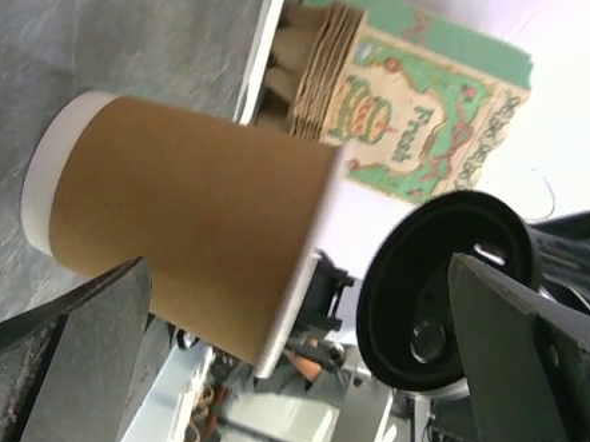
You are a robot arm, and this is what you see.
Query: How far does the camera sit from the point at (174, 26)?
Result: 234 millimeters
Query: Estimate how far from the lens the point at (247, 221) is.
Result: 151 millimeters
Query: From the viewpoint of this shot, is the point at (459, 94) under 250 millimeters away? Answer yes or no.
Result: No
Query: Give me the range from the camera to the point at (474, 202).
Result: 214 millimeters
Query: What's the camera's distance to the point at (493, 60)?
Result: 575 millimeters
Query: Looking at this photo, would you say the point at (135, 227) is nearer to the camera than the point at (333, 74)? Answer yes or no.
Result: Yes
